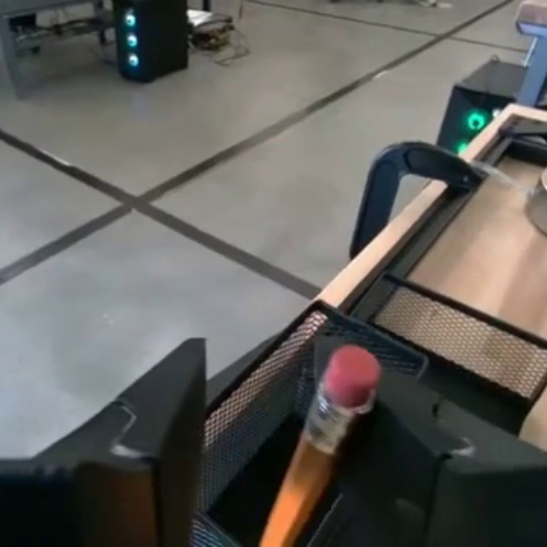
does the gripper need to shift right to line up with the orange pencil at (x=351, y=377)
Yes.
